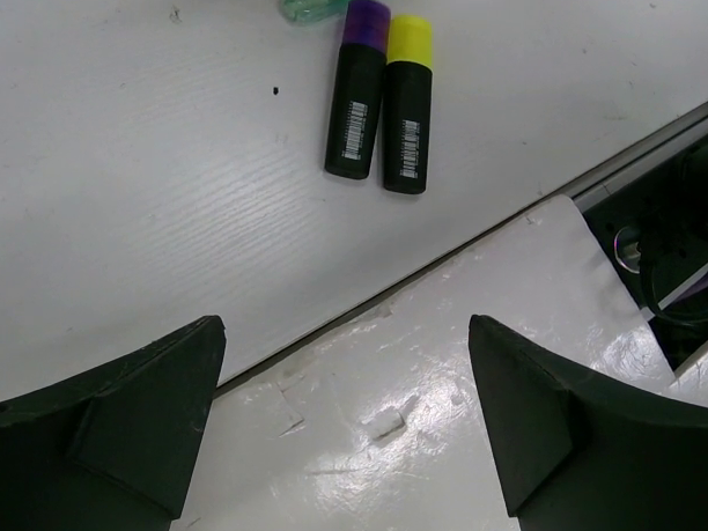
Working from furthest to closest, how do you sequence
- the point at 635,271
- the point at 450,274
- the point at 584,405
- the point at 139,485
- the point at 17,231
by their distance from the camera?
the point at 635,271, the point at 450,274, the point at 17,231, the point at 139,485, the point at 584,405

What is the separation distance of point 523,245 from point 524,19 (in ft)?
0.539

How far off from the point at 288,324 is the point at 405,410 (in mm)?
72

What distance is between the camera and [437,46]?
28.3 centimetres

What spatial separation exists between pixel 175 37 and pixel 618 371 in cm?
31.0

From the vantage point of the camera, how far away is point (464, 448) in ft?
0.738

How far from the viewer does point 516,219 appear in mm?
268

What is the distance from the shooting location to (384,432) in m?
0.217

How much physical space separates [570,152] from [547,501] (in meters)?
0.260

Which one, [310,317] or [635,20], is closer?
[310,317]

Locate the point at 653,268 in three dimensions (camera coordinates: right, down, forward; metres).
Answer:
(0.189, 0.002, 0.280)

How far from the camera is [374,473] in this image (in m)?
0.211

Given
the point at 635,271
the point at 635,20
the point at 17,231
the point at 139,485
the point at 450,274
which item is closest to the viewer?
the point at 139,485

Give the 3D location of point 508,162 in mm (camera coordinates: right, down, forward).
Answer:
(95, -63, 277)

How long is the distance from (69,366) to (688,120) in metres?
0.423

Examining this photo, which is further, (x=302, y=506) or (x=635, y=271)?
(x=635, y=271)

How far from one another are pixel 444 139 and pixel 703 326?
0.210m

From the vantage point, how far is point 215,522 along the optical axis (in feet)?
0.625

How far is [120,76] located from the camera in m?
0.228

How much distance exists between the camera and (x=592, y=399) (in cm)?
7.5

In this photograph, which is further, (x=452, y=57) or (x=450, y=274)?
(x=452, y=57)

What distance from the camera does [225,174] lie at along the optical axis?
0.229 m

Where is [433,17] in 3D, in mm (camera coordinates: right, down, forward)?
(50, -157, 288)
